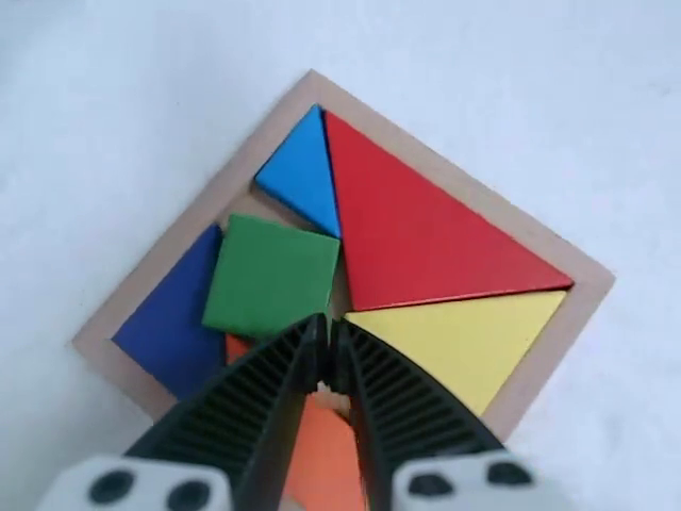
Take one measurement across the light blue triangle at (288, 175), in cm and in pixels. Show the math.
Actual span ≈ 2.5 cm
Edges: (255, 180), (331, 170)
Apparent span = sqrt((331 - 255)^2 + (180 - 170)^2) = 77 px
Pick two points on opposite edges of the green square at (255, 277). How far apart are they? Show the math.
Actual span ≈ 3.7 cm
Edges: (215, 268), (330, 295)
Apparent span = sqrt((330 - 215)^2 + (295 - 268)^2) = 118 px
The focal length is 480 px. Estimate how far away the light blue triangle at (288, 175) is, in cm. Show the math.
Distance from the camera = focal length * actual span / apparent span = 480 * 2.5 / 77 = 15.6 cm
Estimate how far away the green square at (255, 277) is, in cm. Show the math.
Distance from the camera = focal length * actual span / apparent span = 480 * 3.7 / 118 = 15.1 cm
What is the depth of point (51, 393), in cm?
15.2
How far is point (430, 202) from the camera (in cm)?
15.8
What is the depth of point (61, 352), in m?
0.155
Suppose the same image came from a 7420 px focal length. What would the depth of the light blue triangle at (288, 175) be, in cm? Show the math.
Distance from the camera = focal length * actual span / apparent span = 7420 * 2.5 / 77 = 240.9 cm
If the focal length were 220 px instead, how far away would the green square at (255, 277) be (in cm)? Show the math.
Distance from the camera = focal length * actual span / apparent span = 220 * 3.7 / 118 = 6.9 cm
